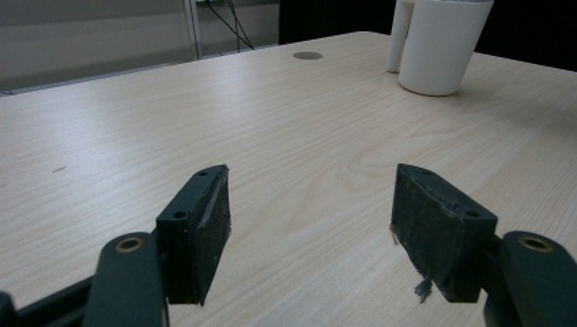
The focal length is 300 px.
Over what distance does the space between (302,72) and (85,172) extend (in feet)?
0.935

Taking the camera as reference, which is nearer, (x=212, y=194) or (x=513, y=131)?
(x=212, y=194)

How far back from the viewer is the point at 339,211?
182 millimetres

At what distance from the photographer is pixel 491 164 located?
0.228 m

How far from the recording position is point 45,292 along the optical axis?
0.134 meters

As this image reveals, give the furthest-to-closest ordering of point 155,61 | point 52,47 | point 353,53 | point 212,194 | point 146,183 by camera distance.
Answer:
point 155,61
point 52,47
point 353,53
point 146,183
point 212,194

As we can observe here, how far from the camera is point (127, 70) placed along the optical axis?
1389 millimetres

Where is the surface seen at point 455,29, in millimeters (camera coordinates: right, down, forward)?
(167, -135, 294)

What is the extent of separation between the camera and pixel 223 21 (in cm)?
154.7

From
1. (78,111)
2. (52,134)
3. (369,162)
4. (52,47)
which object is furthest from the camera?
(52,47)

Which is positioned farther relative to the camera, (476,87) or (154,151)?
(476,87)

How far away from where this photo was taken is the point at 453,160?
232 millimetres

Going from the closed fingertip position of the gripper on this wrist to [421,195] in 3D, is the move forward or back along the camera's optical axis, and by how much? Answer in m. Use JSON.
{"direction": "back", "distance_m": 0.028}

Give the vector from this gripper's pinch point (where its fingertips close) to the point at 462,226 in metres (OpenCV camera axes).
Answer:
(0.031, 0.007, -0.045)

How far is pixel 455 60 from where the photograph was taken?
0.313 metres

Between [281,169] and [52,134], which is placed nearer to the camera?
[281,169]

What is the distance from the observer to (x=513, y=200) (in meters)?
0.194

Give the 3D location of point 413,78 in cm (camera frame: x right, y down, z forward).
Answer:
(14.4, -9.9, 34.1)

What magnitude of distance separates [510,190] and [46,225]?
295 mm

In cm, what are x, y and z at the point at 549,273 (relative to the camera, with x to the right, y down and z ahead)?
(4.8, 2.0, 5.4)

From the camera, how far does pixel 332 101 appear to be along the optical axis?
0.324 meters

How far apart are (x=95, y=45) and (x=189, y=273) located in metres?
1.539

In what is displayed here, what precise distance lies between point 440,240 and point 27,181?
25.0 centimetres

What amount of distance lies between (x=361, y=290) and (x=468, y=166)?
147mm

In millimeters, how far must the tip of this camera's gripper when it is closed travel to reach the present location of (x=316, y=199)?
80

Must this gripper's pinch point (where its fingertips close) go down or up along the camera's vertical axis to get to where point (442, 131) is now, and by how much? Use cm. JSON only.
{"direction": "up", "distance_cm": 3.7}

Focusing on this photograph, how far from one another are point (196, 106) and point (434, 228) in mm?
276
